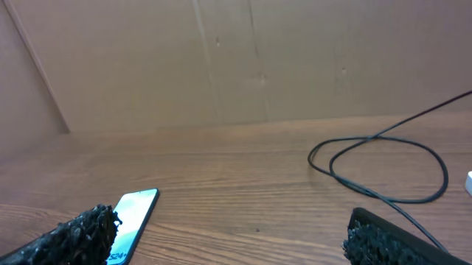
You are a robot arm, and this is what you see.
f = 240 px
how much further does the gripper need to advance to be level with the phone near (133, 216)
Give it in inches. 9.0 inches
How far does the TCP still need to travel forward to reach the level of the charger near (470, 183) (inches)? 7.2 inches
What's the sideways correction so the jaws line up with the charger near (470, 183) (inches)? 12.0 inches to the right
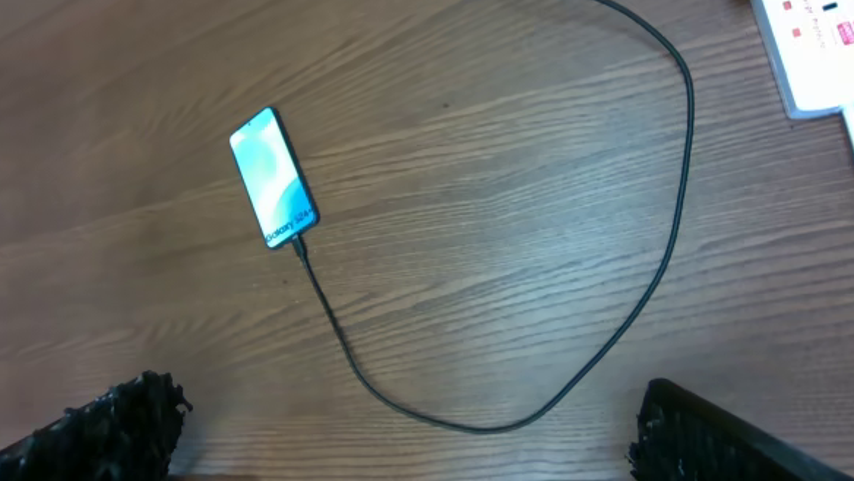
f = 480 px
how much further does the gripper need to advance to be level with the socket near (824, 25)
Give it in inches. 11.6 inches
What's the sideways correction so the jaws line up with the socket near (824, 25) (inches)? 11.5 inches to the right
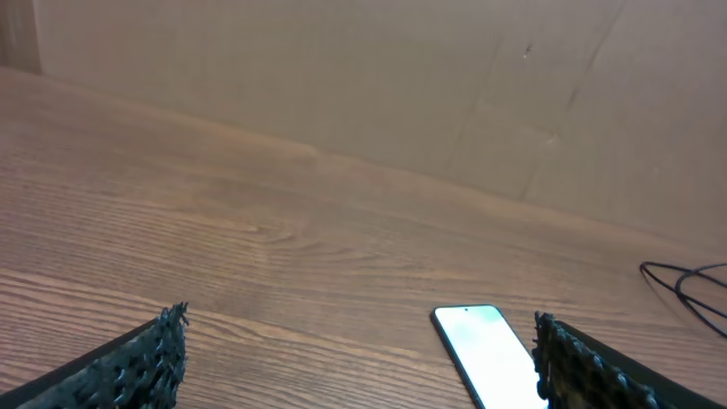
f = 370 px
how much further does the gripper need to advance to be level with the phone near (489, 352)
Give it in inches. 6.3 inches
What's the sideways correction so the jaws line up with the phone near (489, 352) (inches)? 4.3 inches to the right
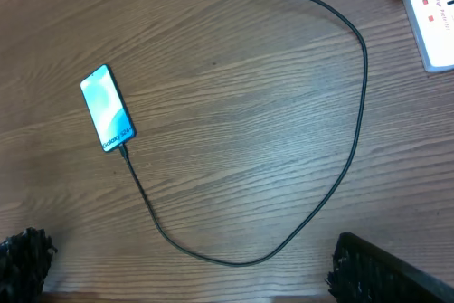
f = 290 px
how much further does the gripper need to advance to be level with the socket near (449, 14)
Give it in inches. 11.6 inches
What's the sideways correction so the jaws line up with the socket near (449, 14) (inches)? 11.5 inches to the right
